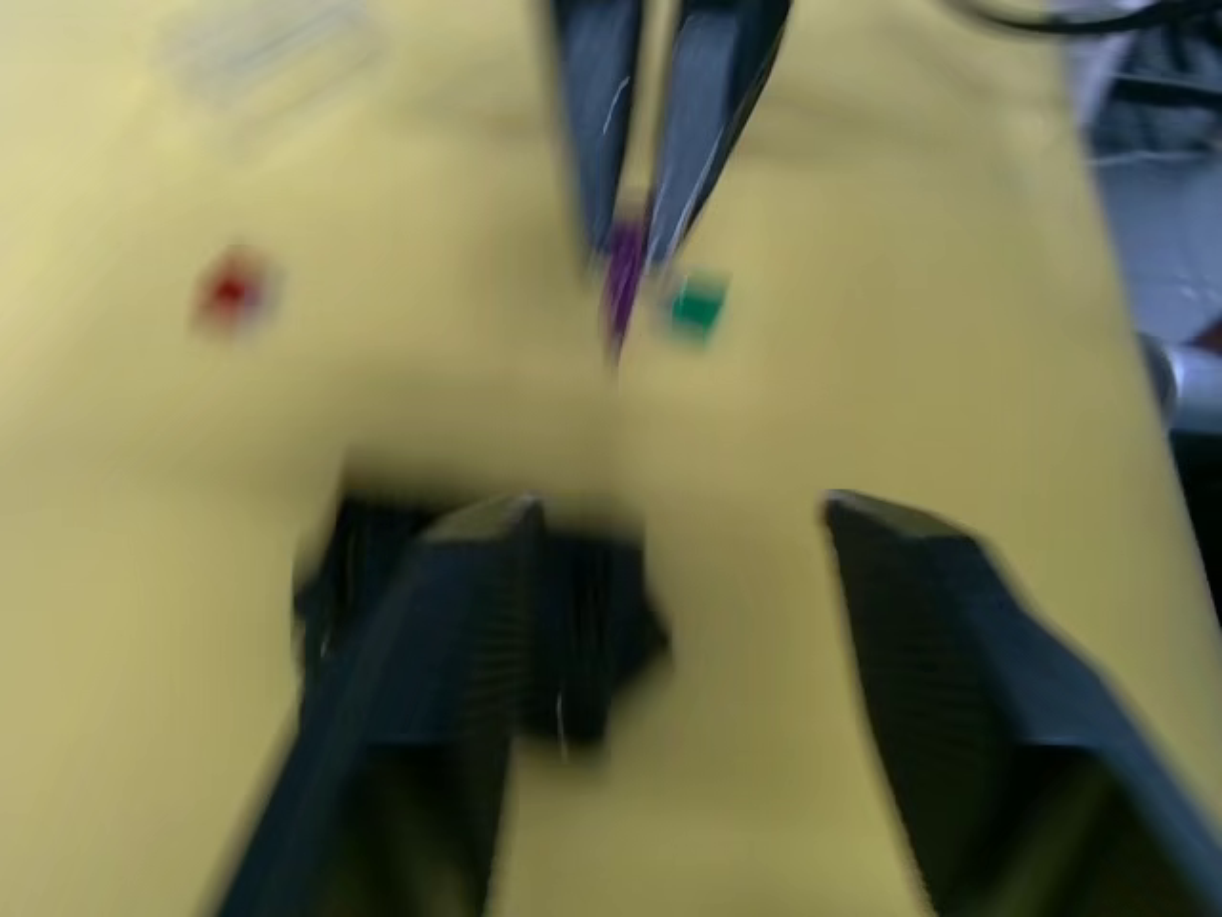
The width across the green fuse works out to 14 mm.
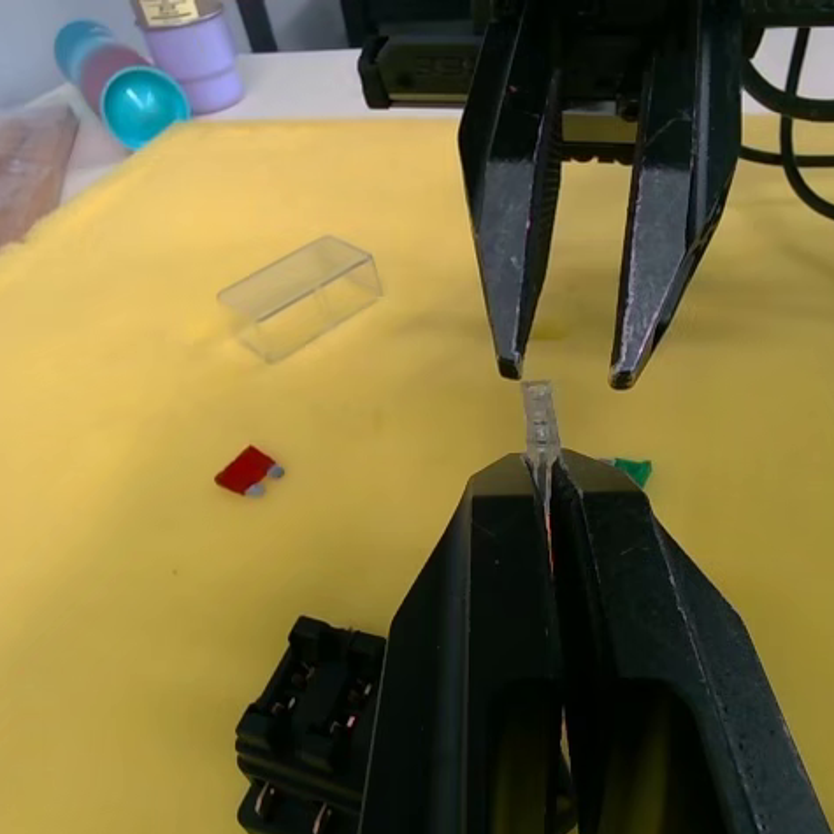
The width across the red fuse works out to 18 mm.
